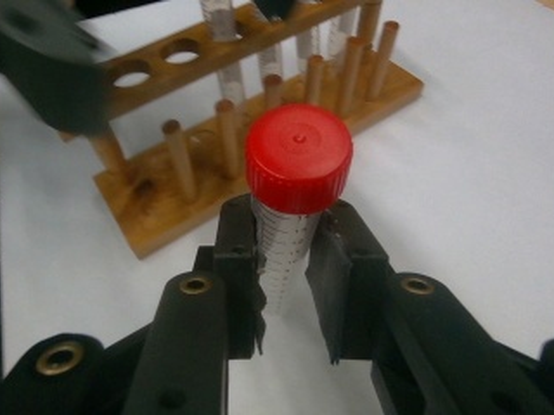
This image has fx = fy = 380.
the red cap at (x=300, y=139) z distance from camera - 7 cm
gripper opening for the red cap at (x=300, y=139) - 2 cm
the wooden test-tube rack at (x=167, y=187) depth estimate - 24 cm
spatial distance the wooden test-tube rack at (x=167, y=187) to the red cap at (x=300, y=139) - 18 cm
